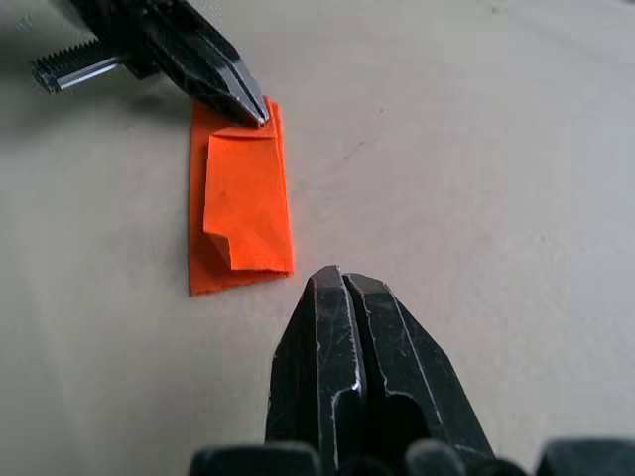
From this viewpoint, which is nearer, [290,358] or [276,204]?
[290,358]

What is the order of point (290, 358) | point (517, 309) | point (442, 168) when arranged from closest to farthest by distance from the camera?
1. point (290, 358)
2. point (517, 309)
3. point (442, 168)

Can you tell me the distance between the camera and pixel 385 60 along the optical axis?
0.223 meters

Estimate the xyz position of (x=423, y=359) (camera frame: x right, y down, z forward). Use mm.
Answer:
(18, 21, 65)

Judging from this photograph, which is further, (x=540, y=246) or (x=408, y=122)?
(x=408, y=122)

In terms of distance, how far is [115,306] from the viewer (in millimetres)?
146

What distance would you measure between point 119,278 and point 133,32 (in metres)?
0.116

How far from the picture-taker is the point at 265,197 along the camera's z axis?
0.537 feet

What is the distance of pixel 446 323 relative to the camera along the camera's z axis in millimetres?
135

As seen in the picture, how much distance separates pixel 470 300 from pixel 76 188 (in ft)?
0.583

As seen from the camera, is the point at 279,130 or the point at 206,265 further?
the point at 279,130

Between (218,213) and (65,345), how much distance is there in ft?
0.238

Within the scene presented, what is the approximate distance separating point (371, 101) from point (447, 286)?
10.9cm

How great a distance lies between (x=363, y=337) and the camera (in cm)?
6.8

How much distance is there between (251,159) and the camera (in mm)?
176

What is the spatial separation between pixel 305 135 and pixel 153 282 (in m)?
0.098

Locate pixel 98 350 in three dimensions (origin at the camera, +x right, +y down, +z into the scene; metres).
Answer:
(-0.077, 0.041, 0.136)

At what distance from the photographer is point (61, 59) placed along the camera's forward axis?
17.4cm

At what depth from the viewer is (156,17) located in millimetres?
181

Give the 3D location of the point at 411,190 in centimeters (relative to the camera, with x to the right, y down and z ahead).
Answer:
(4.1, -1.9, 16.9)

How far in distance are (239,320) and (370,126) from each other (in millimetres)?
114

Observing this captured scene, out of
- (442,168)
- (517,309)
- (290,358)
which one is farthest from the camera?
(442,168)

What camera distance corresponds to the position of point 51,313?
145 millimetres
